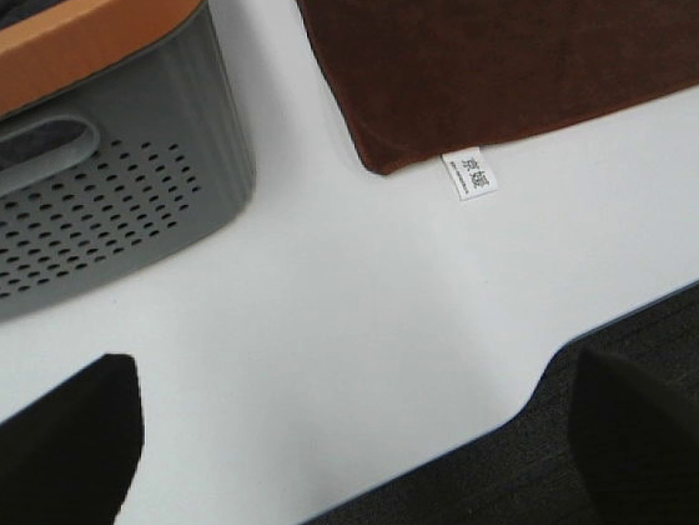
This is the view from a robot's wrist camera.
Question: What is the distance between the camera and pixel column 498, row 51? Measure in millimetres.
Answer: 430 mm

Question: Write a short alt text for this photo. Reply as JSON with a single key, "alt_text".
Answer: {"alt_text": "A grey plastic basket with an orange rim and a brown cloth with a white tag on a white table"}

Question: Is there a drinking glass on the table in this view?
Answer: No, there is no drinking glass in view.

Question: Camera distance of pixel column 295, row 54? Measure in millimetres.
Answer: 438 mm

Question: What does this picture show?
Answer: It shows a white tabletop with a perforated grey basket with an orange rim on the left and a brown cloth with a small white tag at the top, with dark gripper fingers at the lower corners.

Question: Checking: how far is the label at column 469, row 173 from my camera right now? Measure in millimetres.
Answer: 393 mm

